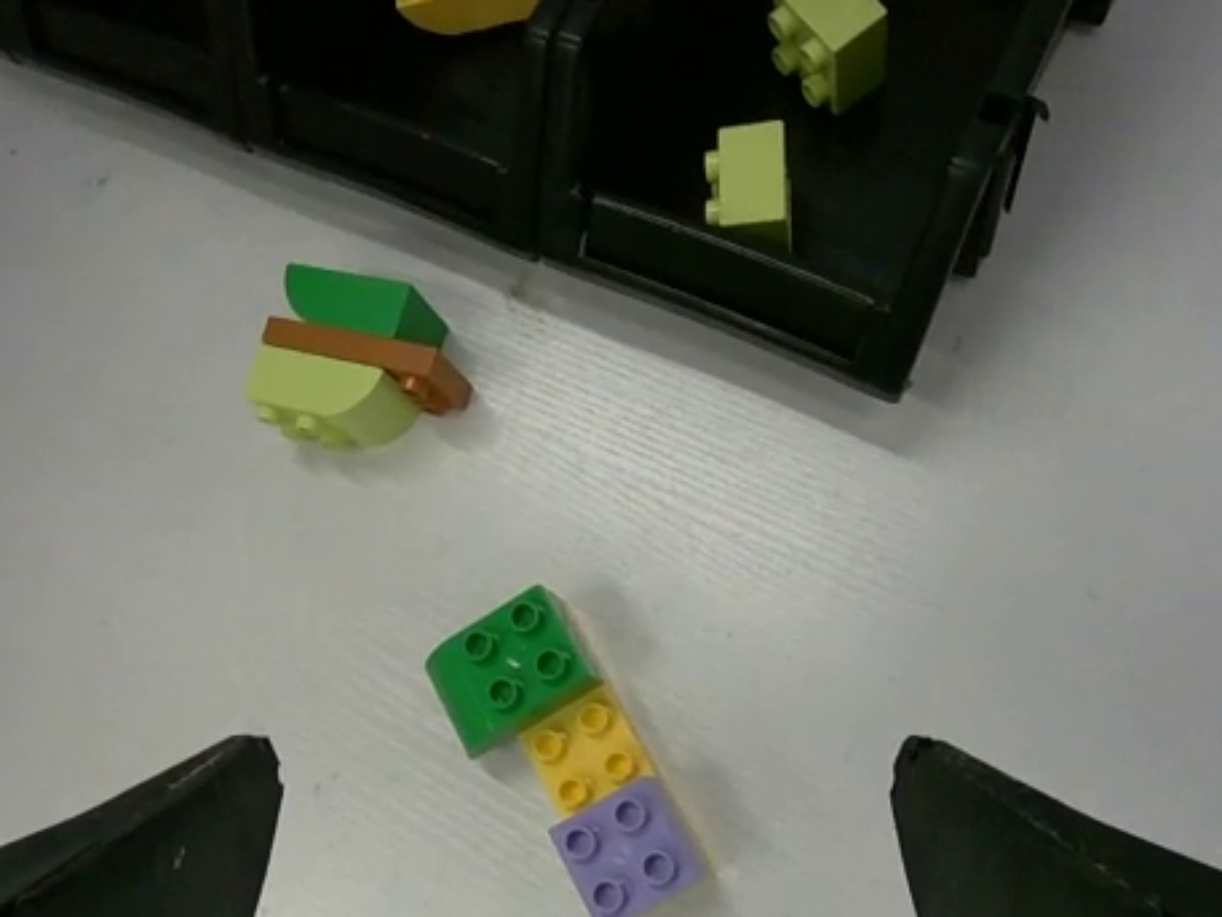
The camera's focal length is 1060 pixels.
Where is the green brick at (514, 664) vertically in the frame compared to the lilac brick at (627, 851), up or down? up
I'm curious, is the green brick at (514, 664) wider than 3 in? no
I need to know whether the lilac brick at (627, 851) is narrow enough for fingers that open to 0.8 in. Is it? no
